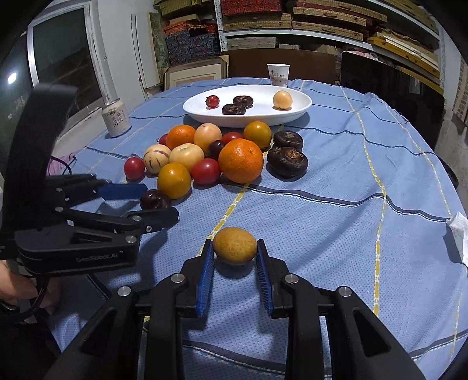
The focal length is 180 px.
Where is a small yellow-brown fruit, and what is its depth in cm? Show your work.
Pixel: (235, 245)
Opposite edges: (213, 246), (256, 245)
Size in the image = √((256 − 213)² + (246 − 245)²) = 43 px
True size ≈ 2.8 cm
Depth = focal length × true size / size in the image = 180 × 2.8 / 43 = 11.7 cm
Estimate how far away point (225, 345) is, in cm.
8.6
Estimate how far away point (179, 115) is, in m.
0.374
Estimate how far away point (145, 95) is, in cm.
129.3
